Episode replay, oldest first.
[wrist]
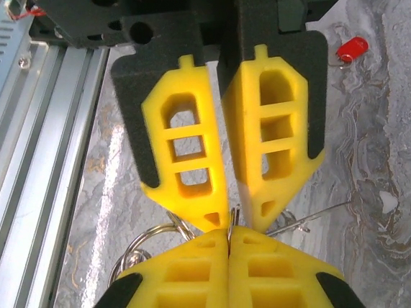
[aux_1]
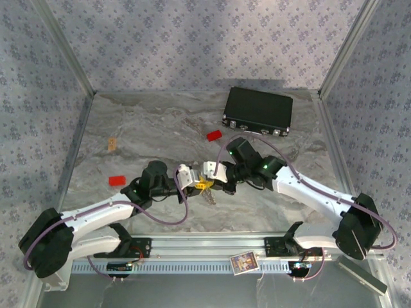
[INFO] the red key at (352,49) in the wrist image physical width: 2 centimeters
